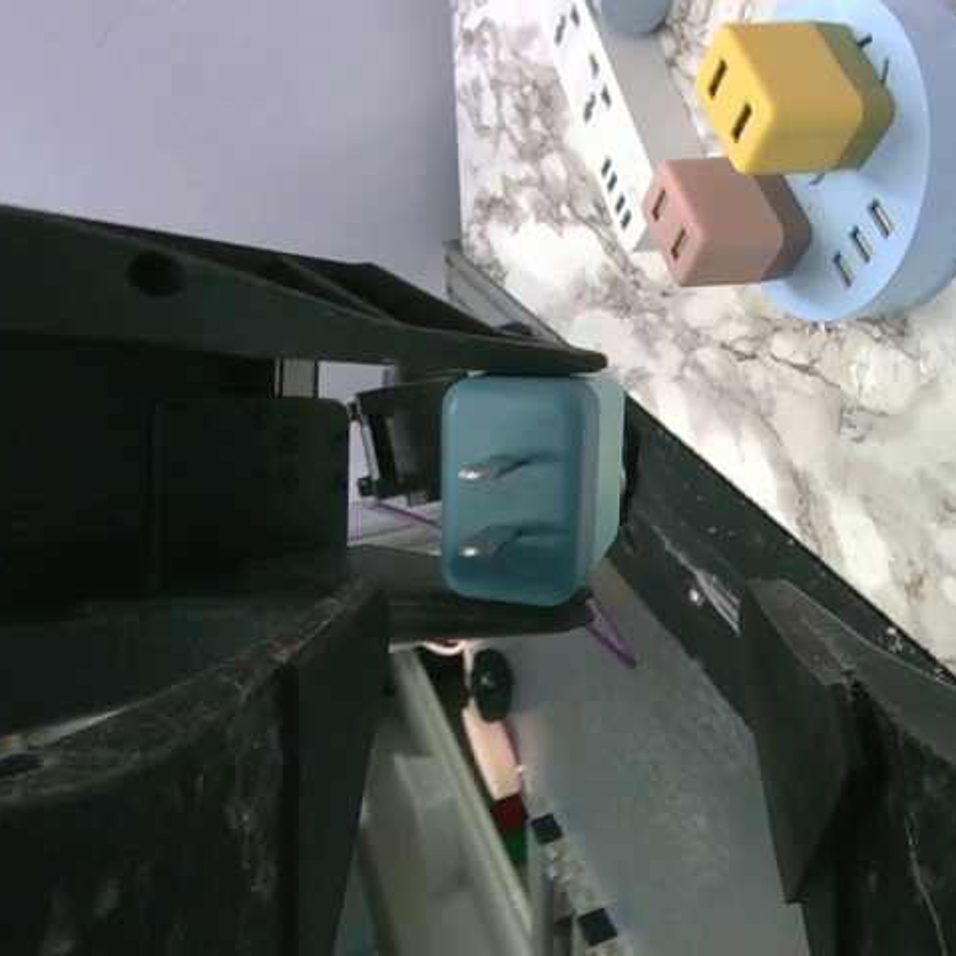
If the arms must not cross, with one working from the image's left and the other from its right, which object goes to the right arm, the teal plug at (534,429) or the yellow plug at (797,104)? the yellow plug
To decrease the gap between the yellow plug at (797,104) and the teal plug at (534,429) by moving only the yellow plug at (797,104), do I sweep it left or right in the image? left
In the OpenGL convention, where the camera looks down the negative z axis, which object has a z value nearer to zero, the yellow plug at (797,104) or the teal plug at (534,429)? the teal plug
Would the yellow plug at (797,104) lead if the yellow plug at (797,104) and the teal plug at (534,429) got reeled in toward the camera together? no
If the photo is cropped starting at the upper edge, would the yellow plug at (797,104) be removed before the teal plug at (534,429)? yes
